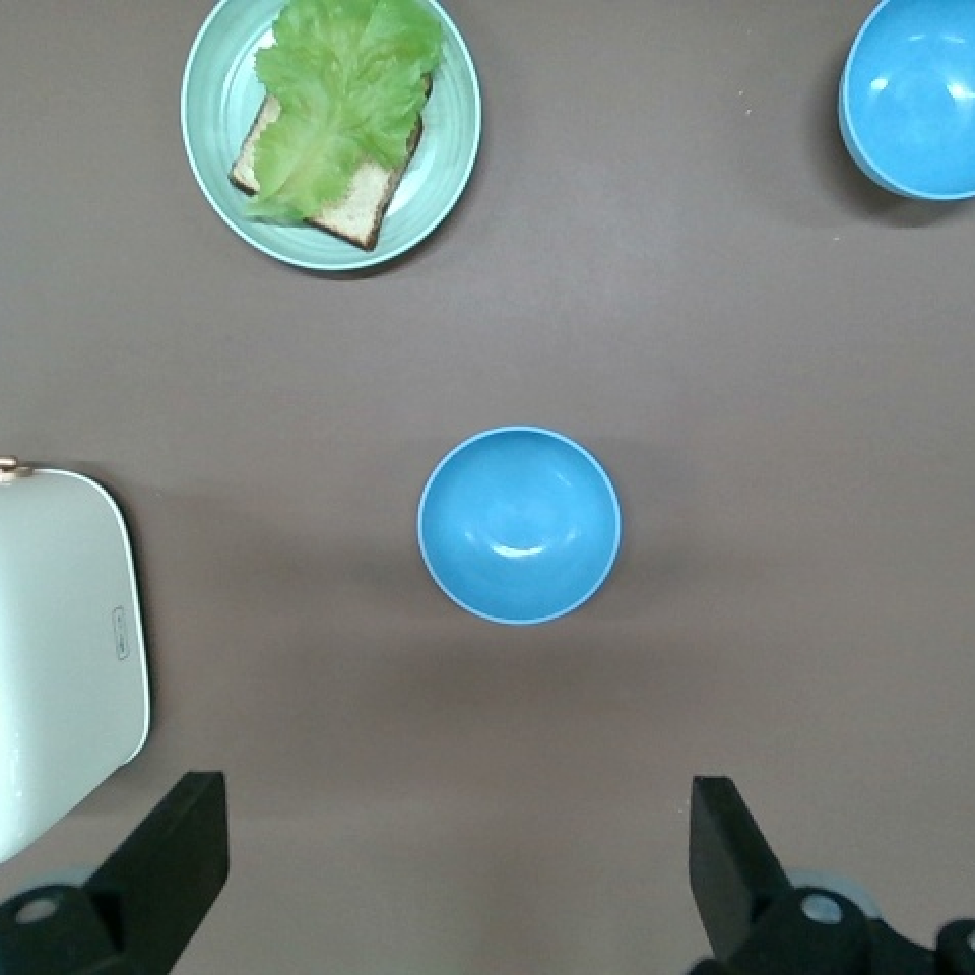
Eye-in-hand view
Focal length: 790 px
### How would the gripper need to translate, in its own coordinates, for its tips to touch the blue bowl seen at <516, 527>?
right by 13 mm, then up by 5 mm, then forward by 400 mm

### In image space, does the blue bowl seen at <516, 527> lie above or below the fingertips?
above

